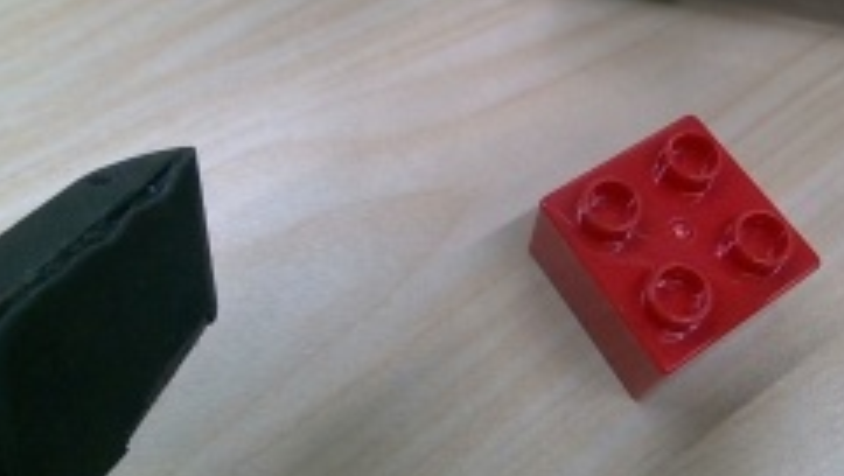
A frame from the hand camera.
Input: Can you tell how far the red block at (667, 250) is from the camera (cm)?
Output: 11.6 cm
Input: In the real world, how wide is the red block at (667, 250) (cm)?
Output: 3.5 cm
